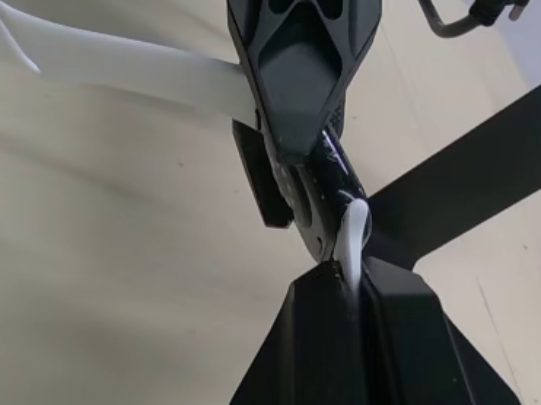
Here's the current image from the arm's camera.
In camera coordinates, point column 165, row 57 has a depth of 4.3 inches.
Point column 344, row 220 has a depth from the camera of 3.6 inches.
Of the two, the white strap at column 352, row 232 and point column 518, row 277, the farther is point column 518, row 277.
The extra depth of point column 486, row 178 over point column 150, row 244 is 1.6 inches.
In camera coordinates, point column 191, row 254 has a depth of 8.5 inches.
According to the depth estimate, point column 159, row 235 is 8.3 inches from the camera.
